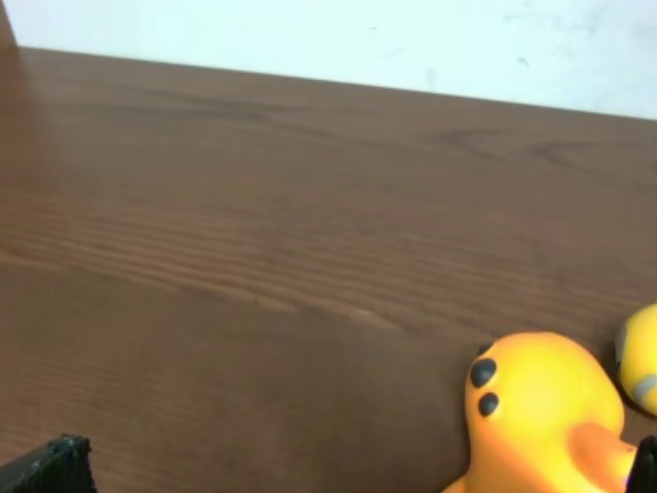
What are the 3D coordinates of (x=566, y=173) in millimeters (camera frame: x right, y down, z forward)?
(201, -61, 468)

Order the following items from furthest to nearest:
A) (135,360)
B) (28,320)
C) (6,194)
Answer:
1. (6,194)
2. (28,320)
3. (135,360)

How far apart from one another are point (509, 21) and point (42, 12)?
0.522 m

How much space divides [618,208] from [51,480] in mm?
440

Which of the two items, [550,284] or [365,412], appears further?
[550,284]

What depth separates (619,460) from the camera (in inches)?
6.95

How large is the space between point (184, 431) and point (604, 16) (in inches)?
19.89

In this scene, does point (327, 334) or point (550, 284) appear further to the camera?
point (550, 284)

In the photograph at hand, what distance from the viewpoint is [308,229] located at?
15.89 inches

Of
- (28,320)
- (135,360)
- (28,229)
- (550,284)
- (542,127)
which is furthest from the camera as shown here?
(542,127)

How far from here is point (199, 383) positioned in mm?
295

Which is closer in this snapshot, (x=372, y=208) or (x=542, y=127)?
(x=372, y=208)

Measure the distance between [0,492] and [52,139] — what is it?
0.498m

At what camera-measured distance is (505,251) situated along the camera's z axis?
15.10 inches

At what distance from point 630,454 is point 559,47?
1.520ft

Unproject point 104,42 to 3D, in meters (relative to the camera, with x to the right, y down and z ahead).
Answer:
(-0.259, -0.236, 0.670)

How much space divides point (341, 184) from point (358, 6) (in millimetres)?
223

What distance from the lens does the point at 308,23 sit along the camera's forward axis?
593 mm

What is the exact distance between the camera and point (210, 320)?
33.2 cm

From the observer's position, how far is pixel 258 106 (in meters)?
0.569

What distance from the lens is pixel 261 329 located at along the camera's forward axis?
325 mm

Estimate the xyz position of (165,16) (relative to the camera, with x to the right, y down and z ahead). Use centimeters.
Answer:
(-17.8, -25.1, 63.1)

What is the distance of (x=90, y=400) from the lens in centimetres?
28.7
